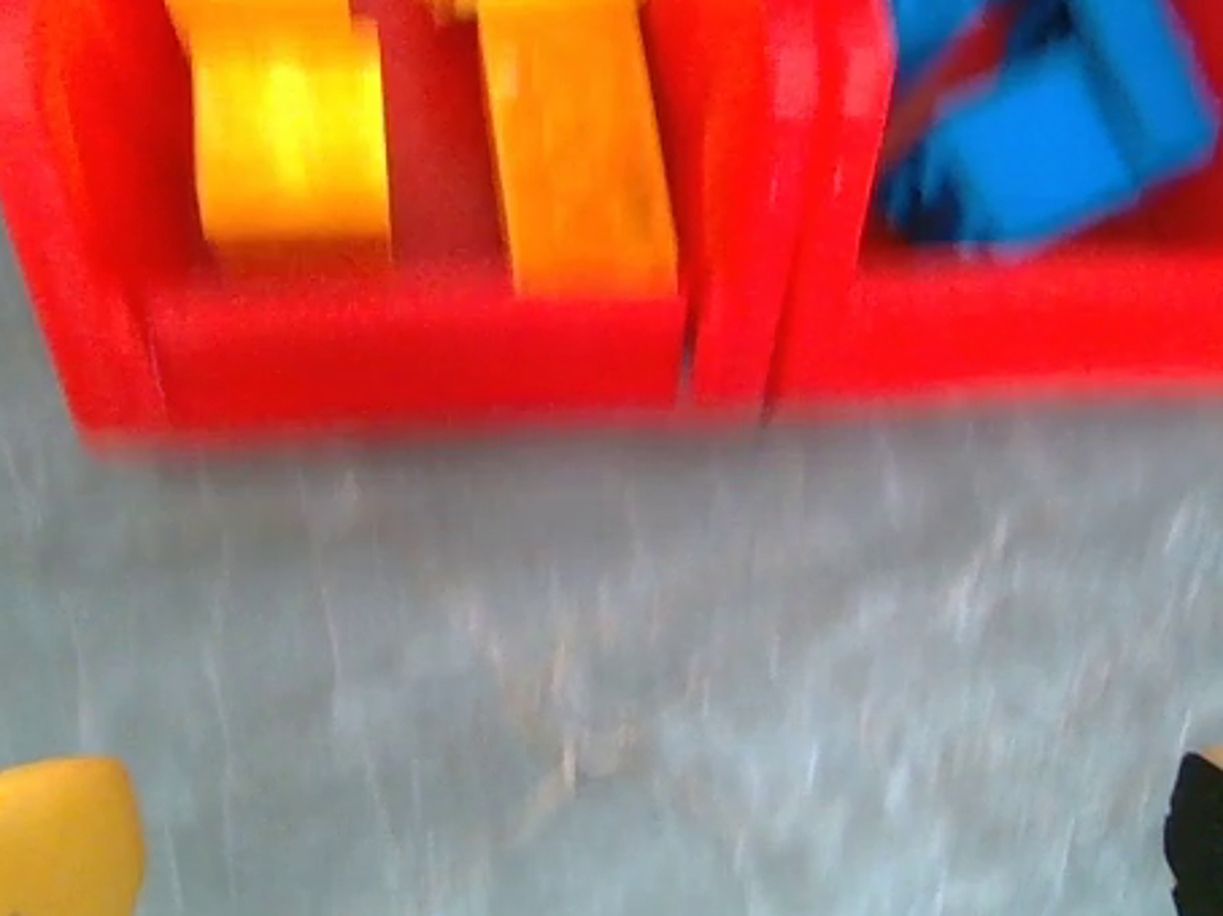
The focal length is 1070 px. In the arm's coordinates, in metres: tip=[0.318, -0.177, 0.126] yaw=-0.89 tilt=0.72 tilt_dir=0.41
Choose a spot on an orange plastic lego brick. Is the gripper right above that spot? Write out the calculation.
Orange plastic lego brick: pixel (589, 222)
Spot straight below the gripper: (508, 736)
Offset right in the image ≈ 0.011 m
Offset up in the image ≈ 0.096 m
Image right, in the arm's axes = (cos(yaw), sin(yaw)) = (cos(-0.89), sin(-0.89)) = (0.629, -0.777)
Image up, in the arm's axes = (-sin(yaw), cos(yaw)) = (0.777, 0.629)
Move = offset right × image right + offset up × image up = 0.011 × (0.629, -0.777) + 0.096 × (0.777, 0.629) = (0.082, 0.052) m
New position = tip + move = (0.318, -0.177) + (0.082, 0.052) = (0.400, -0.125) m
Distance to move = √(0.082² + 0.052²) = 0.097 m
Lined up (within 0.02 m)? 0.097 ≥ 0.02, so no
